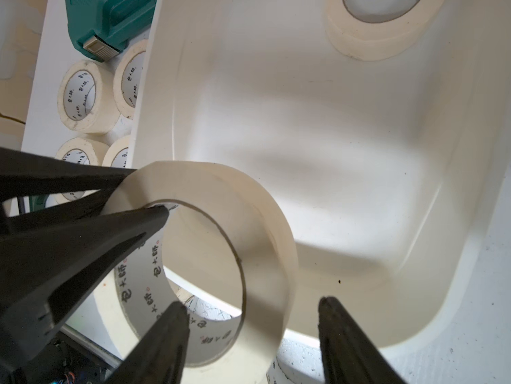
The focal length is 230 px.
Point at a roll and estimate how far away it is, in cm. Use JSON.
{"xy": [86, 121], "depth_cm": 36.7}
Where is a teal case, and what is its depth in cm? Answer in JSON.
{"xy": [109, 11], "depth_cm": 35.1}
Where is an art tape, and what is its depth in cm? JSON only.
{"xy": [132, 64], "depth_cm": 34.6}
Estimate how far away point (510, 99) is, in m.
0.152
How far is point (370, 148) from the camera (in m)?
0.258
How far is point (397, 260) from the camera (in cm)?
24.2
